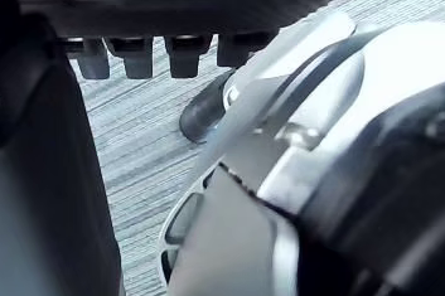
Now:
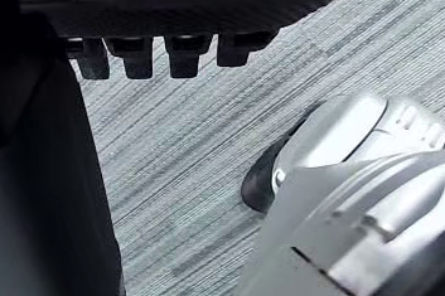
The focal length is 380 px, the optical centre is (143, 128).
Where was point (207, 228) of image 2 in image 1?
[137, 147]
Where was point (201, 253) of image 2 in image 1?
[126, 170]
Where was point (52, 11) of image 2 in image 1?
on the gripper
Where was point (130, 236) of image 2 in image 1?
hidden
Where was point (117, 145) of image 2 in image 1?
hidden
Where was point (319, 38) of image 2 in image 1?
out of view
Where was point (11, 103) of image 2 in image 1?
on the gripper
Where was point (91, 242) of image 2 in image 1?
on the gripper
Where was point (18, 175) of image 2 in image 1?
on the gripper
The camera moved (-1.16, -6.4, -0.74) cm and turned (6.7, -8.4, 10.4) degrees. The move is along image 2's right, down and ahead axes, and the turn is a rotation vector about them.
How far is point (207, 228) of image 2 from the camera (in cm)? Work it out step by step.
Same point in image 1: (137, 147)
Lens distortion: small
With the camera's turn undone = (137, 147) rotated by (-6.7, 8.4, -10.4) degrees = (201, 188)
Shift in y = 188 - 228 = -40 px
Pixels from centre = 188 - 128 = 60 px
Depth = (focal length · move down - pixels from centre · move ahead) / shift = (380 · (-6.4) - 60 · (-0.74)) / (-40) = (-2432 - (-44.4)) / (-40) = -2387.6 / (-40) = 59.7 cm
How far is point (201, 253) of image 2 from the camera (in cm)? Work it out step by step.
Same point in image 1: (126, 170)
Lens distortion: small
With the camera's turn undone = (126, 170) rotated by (-6.7, 8.4, -10.4) degrees = (194, 213)
Shift in y = 213 - 253 = -40 px
Pixels from centre = 213 - 128 = 85 px
Depth = (focal length · move down - pixels from centre · move ahead) / shift = (380 · (-6.4) - 85 · (-0.74)) / (-40) = (-2432 - (-62.9)) / (-40) = -2369.1 / (-40) = 59.2 cm
